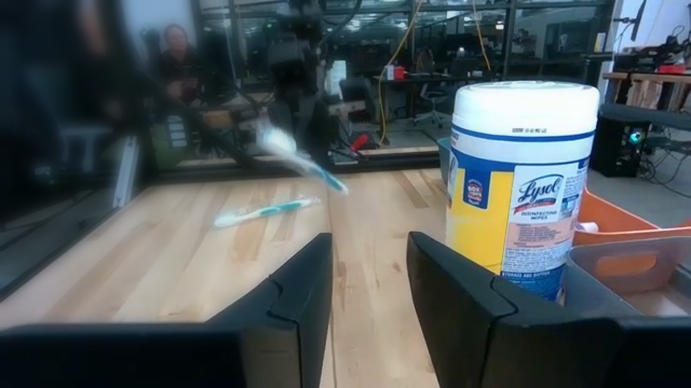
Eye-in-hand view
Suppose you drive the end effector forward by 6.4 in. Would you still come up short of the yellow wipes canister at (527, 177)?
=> No
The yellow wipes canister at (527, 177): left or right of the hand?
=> Right
